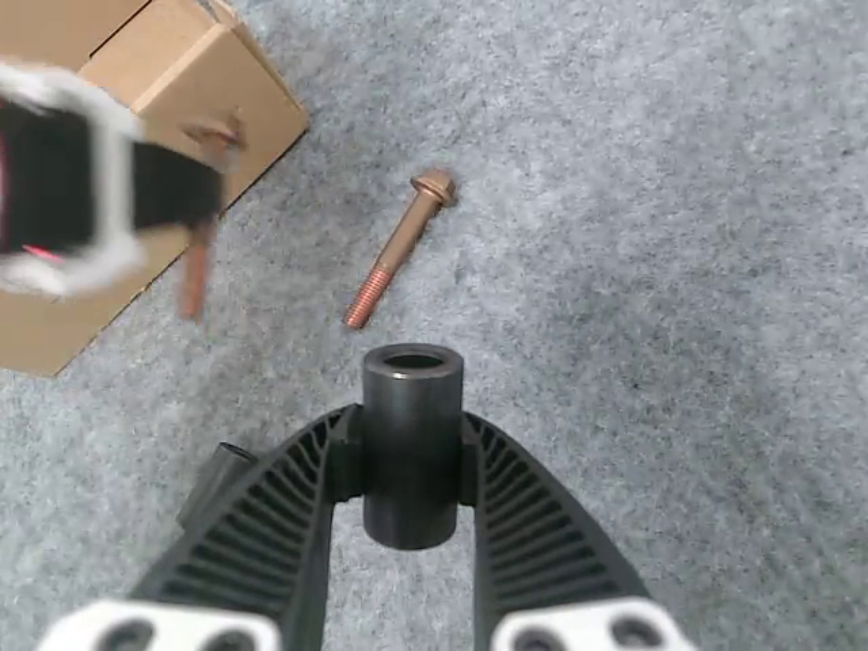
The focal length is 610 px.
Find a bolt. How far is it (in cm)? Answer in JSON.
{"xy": [436, 186], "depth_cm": 25.6}
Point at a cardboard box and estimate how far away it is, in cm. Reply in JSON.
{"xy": [133, 60], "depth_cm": 37.5}
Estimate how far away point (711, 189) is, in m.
0.232
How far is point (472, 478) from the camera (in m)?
0.121
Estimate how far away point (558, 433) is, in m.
0.219
